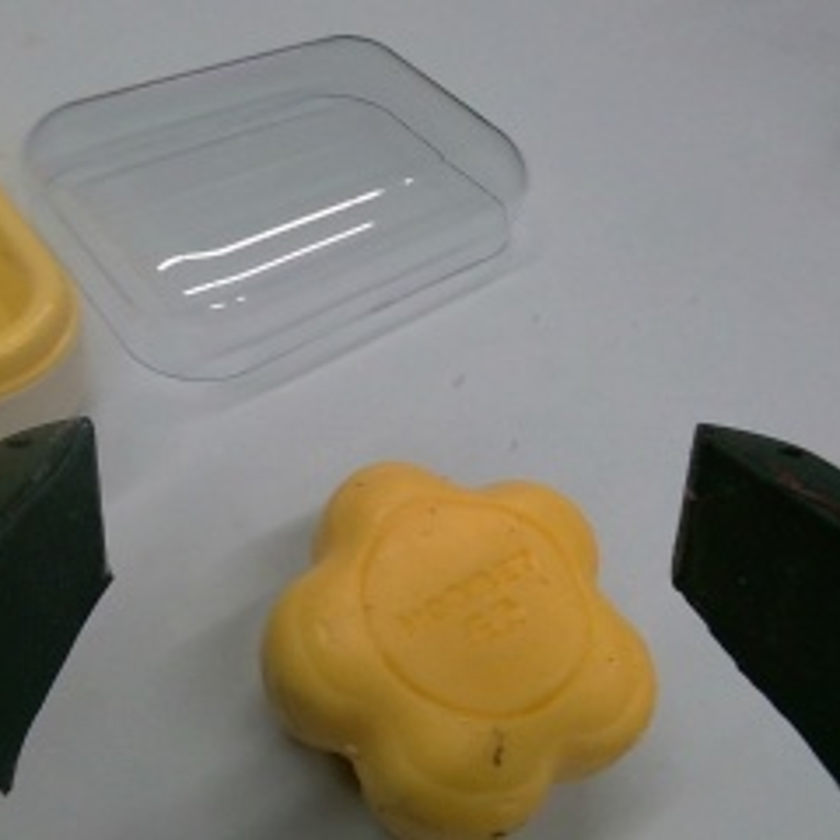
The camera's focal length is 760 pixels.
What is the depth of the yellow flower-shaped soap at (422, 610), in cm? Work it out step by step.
Actual size ≈ 5.7 cm
Opposite edges: (326, 513), (585, 773)
Size in pixels = √((585 − 326)² + (773 − 513)²) = 367 px
Distance = focal length × actual size / size in pixels = 760 × 5.7 / 367 = 11.8 cm
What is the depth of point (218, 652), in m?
0.147
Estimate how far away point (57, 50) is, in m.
0.267
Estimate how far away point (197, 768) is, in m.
0.135
